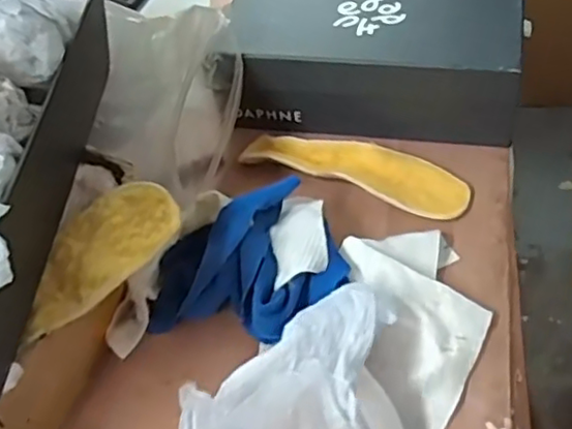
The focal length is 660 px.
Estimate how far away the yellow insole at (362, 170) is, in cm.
60.9
